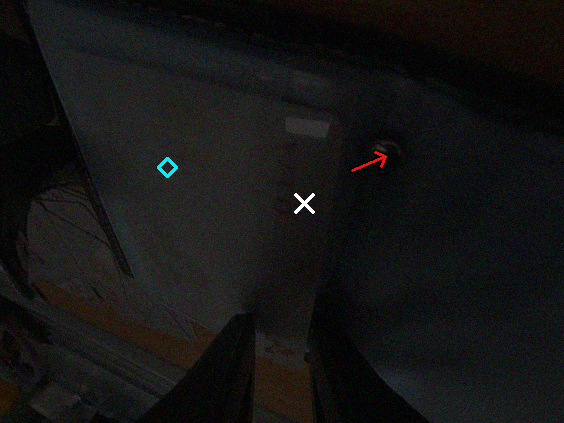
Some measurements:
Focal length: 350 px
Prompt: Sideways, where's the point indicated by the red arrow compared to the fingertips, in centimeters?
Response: 1.6 cm right

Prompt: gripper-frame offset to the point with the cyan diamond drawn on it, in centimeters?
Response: 2.2 cm left, 5.0 cm up and 0.7 cm back

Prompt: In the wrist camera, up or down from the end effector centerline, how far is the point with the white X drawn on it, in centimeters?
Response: 4.8 cm up

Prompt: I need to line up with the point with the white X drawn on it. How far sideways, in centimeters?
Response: 0.4 cm right

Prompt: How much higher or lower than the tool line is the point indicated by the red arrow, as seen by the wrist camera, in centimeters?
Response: 5.6 cm up

